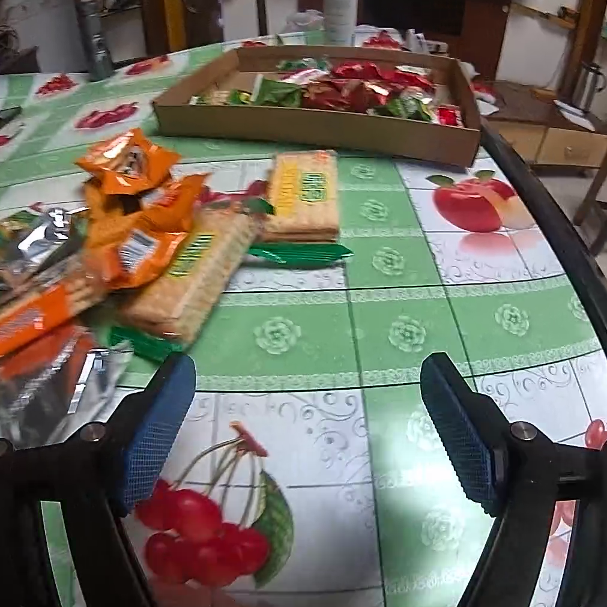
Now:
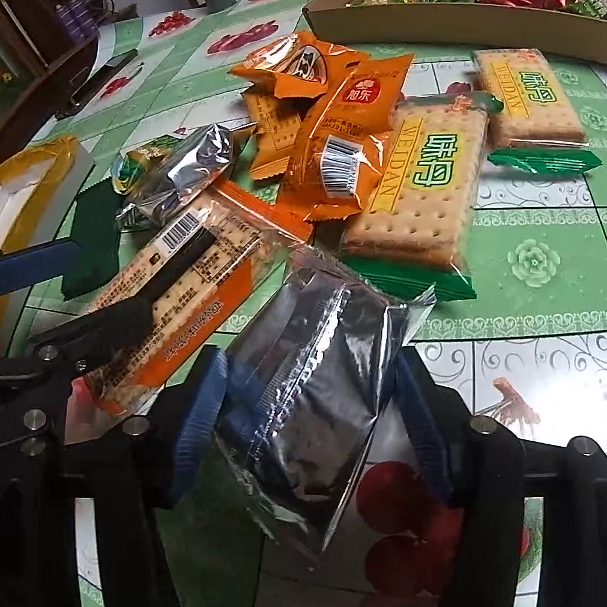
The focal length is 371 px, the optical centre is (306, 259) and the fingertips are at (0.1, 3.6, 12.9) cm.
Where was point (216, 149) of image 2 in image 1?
[58, 229]
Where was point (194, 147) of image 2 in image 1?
[42, 225]
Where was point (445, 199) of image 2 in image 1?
[181, 287]
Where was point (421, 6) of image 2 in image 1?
[245, 109]
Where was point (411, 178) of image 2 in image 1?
[170, 269]
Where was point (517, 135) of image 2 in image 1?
[276, 232]
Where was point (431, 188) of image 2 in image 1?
[177, 277]
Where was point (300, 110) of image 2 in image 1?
[124, 203]
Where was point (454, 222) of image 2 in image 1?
[178, 304]
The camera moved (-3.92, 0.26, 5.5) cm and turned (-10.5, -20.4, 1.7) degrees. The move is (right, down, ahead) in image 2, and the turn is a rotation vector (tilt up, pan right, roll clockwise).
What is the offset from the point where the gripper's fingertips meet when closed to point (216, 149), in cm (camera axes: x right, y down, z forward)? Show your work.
Match in image 1: (58, 229)
Lens distortion: too large to triangulate
Depth by eye ≈ 17.8 cm
Right of the camera ≈ -4.6 cm
Down from the camera ≈ -5.5 cm
From the fingertips = (right, down, depth) - fingertips = (-4.6, -5.5, 17.8) - (0.1, 3.6, 12.9) = (-4.7, -9.1, 4.9) cm
Is that point where the fingertips would close? no
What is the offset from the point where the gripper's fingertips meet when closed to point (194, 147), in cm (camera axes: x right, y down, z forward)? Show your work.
Match in image 1: (42, 225)
Lens distortion: too large to triangulate
Depth by eye ≈ 17.7 cm
Right of the camera ≈ -5.7 cm
Down from the camera ≈ -5.7 cm
From the fingertips = (right, down, depth) - fingertips = (-5.7, -5.7, 17.7) - (0.1, 3.6, 12.9) = (-5.8, -9.3, 4.8) cm
Is that point where the fingertips would close? no
